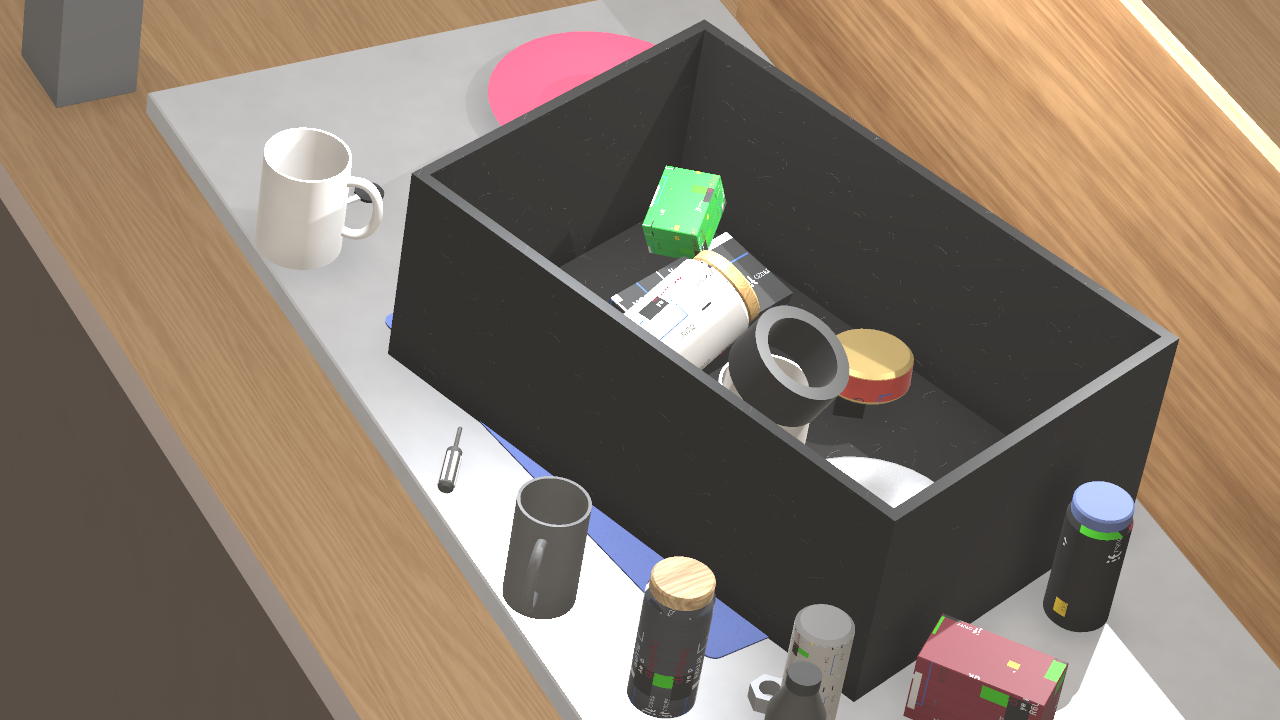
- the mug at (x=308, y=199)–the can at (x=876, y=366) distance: 57 cm
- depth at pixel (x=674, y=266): 459 cm
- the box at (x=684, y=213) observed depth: 458 cm
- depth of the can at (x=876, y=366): 453 cm
